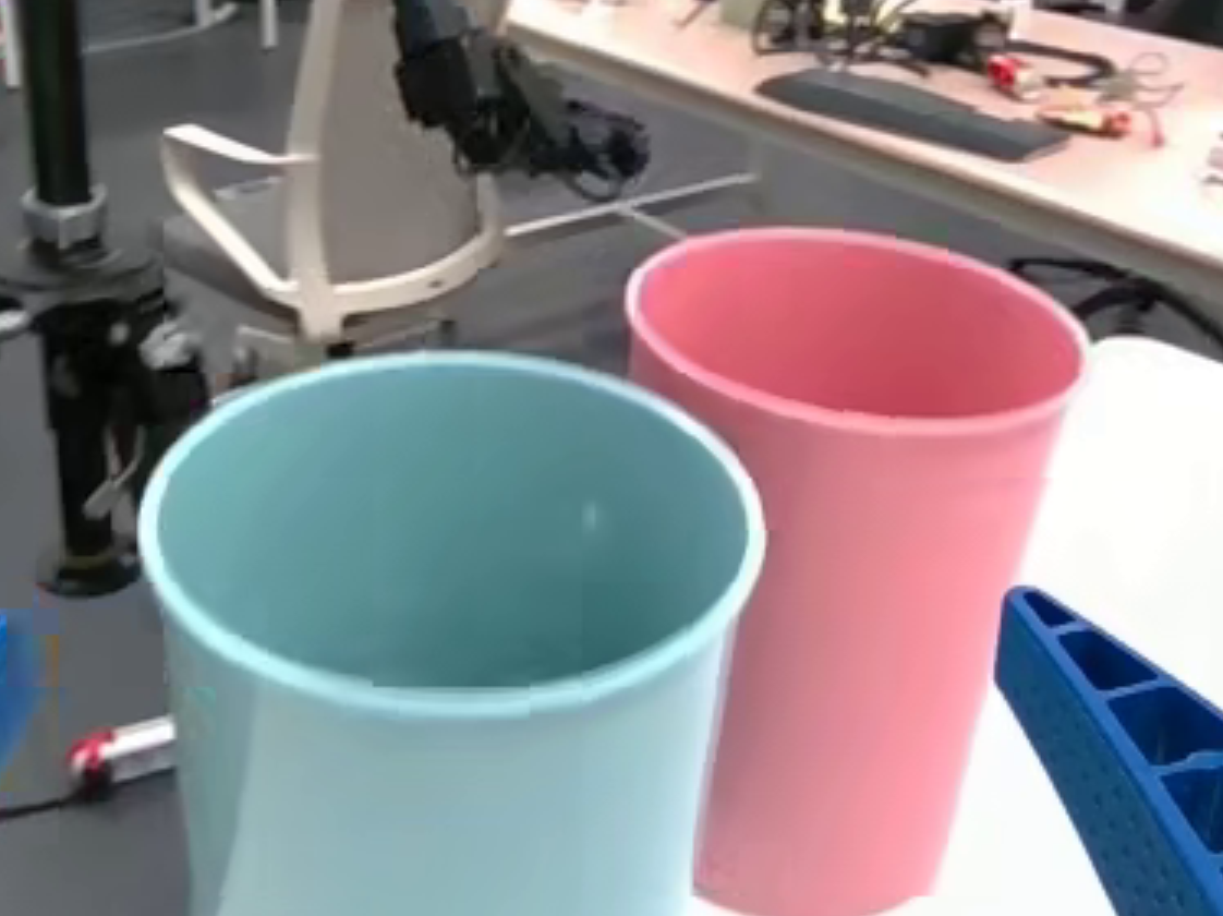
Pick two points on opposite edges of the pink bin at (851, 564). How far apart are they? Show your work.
True size ≈ 26.2 cm
Edges: (843, 233), (917, 896)
Size in pixels = sqrt((917 - 843)^2 + (896 - 233)^2) = 667 px
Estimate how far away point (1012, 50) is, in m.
2.280
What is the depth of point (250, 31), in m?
5.481
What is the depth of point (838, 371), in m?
0.546
